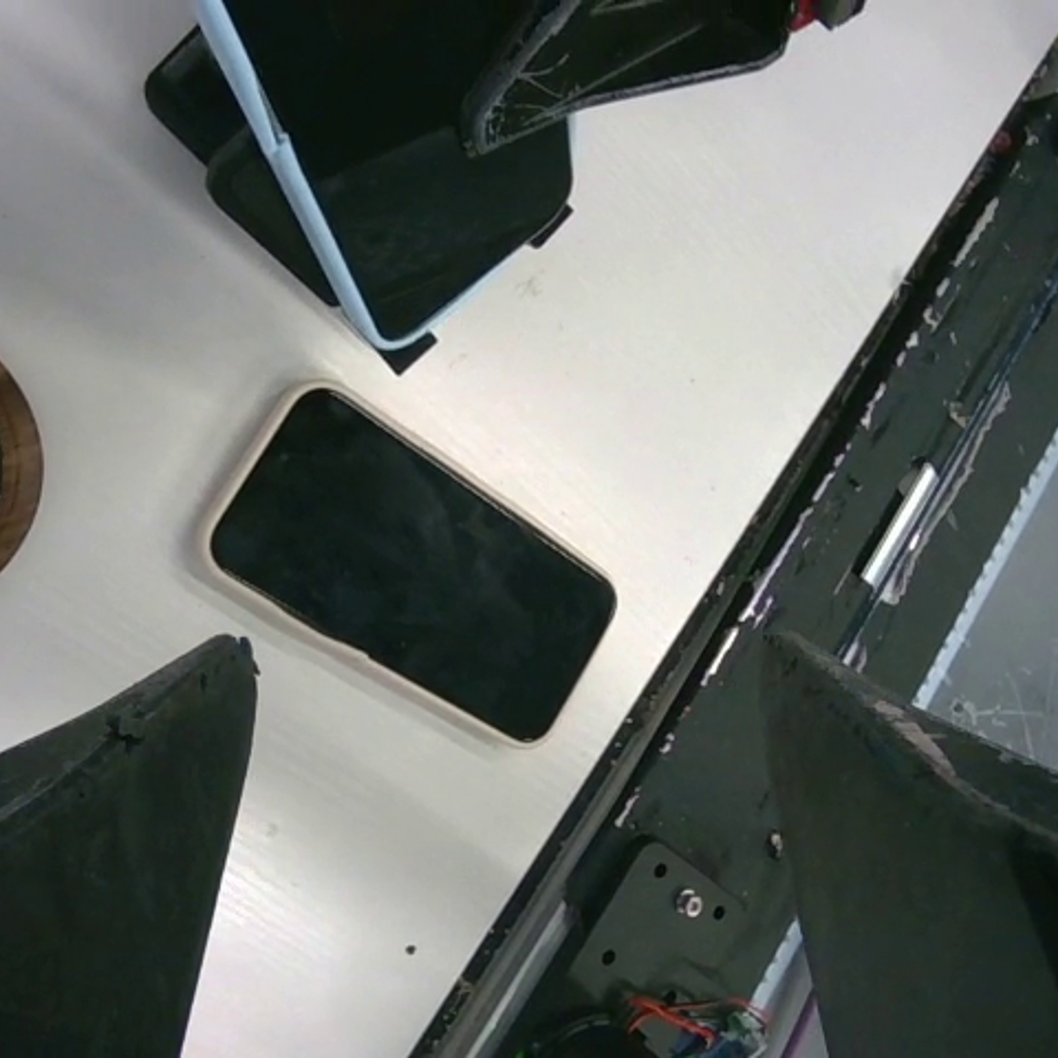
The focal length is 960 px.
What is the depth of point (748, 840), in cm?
41.8
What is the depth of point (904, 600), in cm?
45.7
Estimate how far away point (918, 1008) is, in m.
0.090
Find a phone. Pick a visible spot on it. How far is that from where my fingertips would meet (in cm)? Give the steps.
Where the fingertips would meet: at (502, 651), depth ~ 14.9 cm
Phone: at (360, 534), depth ~ 31.9 cm
Ahead = object depth - fingertip depth = 31.9 - 14.9 = 17.0 cm
Right of the fingertips ~ -5.0 cm
Down from the fingertips ~ -1.8 cm
Distance = sqrt(ahead**2 + right**2 + down**2) = sqrt(17.0**2 + (-5.0)**2 + (-1.8)**2) = 17.8 cm
